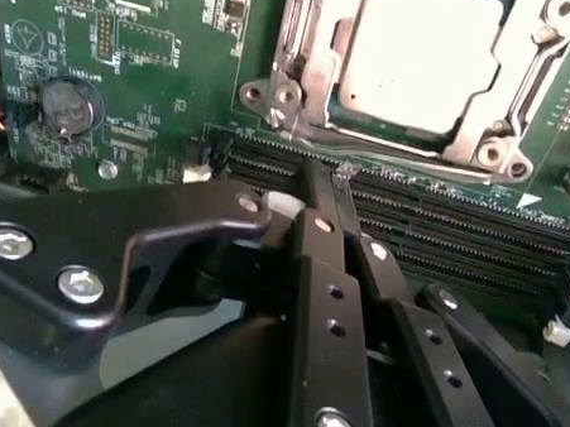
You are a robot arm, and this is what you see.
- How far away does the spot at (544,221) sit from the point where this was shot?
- 17.9 centimeters
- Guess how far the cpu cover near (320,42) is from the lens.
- 15.4 centimeters
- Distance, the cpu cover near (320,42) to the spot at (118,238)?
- 9.9 centimeters
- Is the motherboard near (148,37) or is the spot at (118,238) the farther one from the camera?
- The motherboard near (148,37)
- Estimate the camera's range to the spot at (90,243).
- 7.9 centimeters
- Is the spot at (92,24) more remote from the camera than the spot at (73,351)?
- Yes
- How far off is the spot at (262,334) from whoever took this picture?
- 8.5 centimeters
